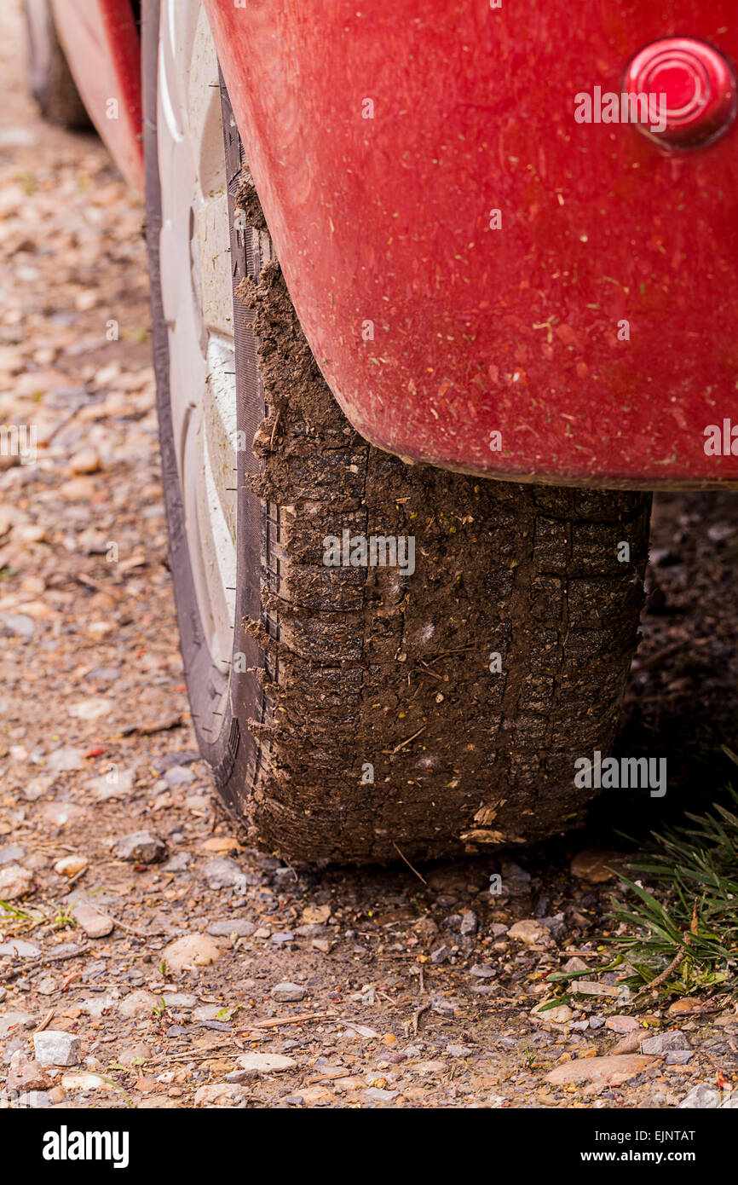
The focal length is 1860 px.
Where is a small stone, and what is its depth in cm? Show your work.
Location: (600, 1070)
Endpoints: (545, 1078), (653, 1063)
Size in the image = √((653 - 545)² + (1078 - 1063)²) = 109 px
Real size ≈ 5.0 cm
Distance from the camera = focal length · real size / size in the image = 1860 · 5.0 / 109 = 85.3 cm
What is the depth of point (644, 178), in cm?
65.9
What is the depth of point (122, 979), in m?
0.961
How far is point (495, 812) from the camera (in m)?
0.950
